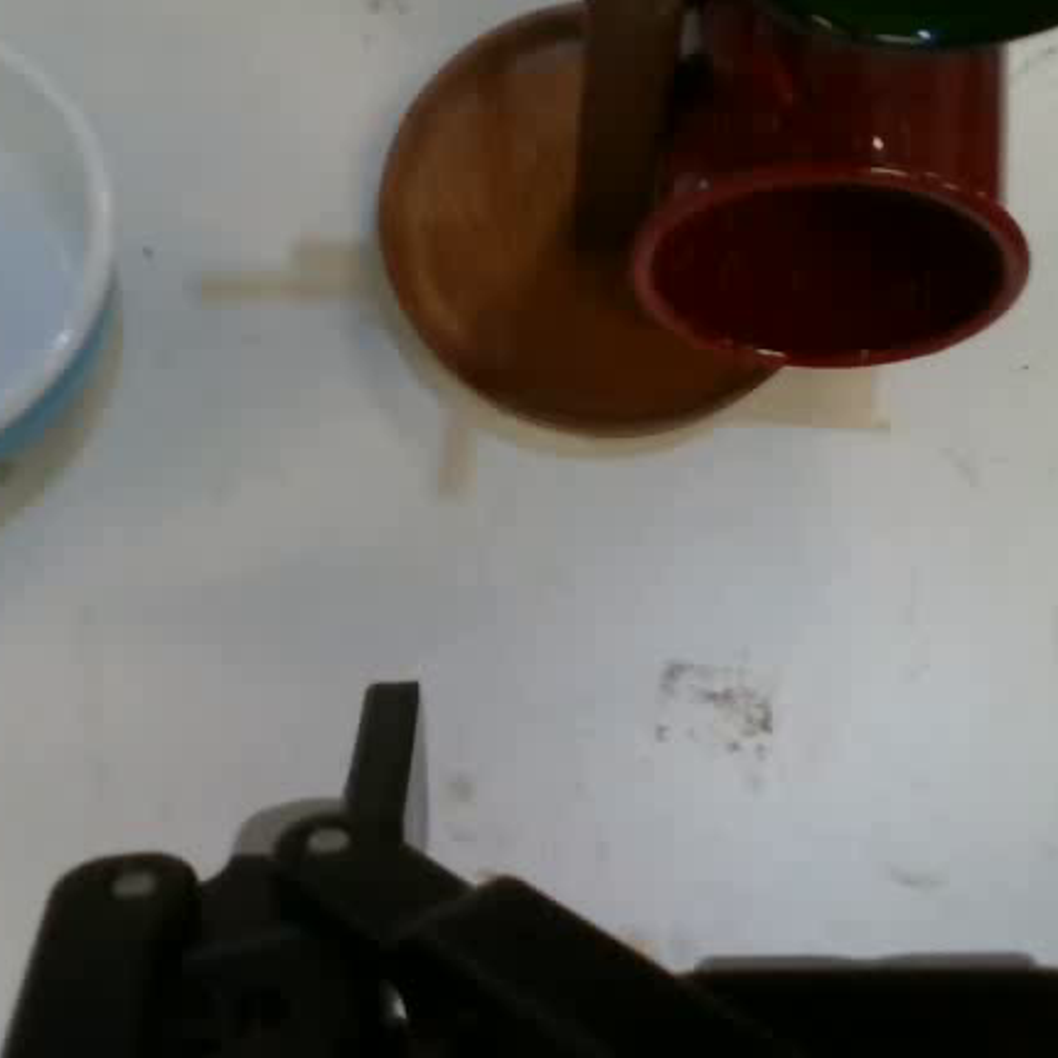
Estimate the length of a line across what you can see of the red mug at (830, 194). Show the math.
Actual size ≈ 9.0 cm
Endpoints: (662, 157), (1025, 237)
Size in pixels = √((1025 − 662)² + (237 − 157)²) = 372 px
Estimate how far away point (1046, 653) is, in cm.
44.1
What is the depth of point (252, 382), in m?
0.483
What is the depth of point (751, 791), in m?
0.436
